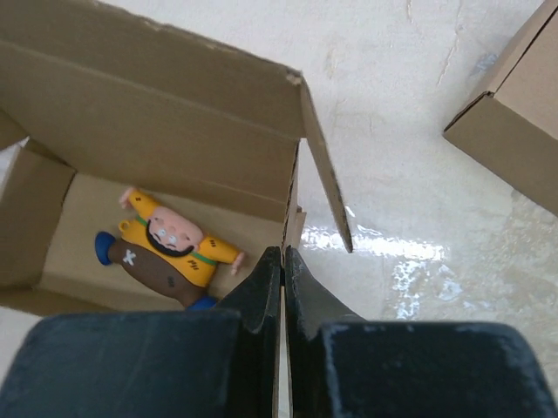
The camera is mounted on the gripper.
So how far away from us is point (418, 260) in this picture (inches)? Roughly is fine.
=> 10 inches
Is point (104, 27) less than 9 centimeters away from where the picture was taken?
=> no
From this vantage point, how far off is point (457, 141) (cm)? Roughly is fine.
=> 25 centimeters
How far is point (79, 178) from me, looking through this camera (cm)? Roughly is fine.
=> 25 centimeters
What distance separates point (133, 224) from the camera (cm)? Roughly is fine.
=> 23 centimeters
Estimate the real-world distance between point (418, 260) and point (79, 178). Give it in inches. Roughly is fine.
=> 10 inches
